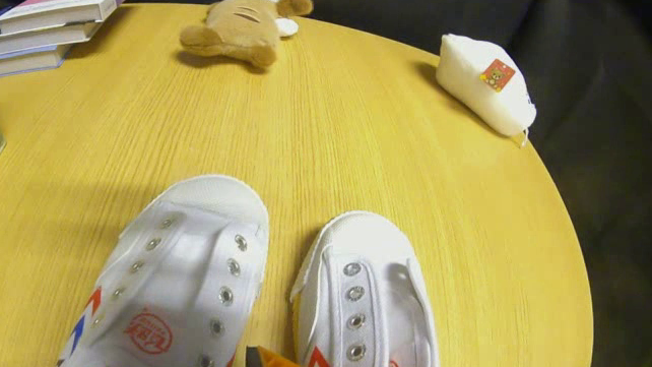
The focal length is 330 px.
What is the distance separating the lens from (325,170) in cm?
29.5

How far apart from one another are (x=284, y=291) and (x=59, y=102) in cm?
31.9

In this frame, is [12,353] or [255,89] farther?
[255,89]

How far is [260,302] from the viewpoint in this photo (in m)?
0.200

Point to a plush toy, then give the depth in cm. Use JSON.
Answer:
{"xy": [244, 27], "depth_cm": 35.1}

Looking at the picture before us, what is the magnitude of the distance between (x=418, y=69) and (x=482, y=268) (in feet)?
1.335

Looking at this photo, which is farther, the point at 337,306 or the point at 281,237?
the point at 281,237

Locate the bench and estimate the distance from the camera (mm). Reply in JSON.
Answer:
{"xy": [345, 136], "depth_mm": 336}

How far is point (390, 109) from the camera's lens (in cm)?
40.2

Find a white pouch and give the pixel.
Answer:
(489, 83)

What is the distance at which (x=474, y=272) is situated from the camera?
10.63 inches

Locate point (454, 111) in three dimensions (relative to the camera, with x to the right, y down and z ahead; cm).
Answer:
(20.0, -12.4, 46.7)

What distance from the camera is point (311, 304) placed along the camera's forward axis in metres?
0.169

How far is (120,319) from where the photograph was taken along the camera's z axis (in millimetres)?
101

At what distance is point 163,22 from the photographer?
447mm

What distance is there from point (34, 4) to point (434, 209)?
554 millimetres

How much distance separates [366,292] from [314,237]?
84 mm

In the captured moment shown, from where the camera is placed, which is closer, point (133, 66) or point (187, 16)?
point (133, 66)

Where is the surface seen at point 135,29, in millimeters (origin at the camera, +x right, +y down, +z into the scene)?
(-269, -293, 414)

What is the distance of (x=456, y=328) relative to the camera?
0.229 m
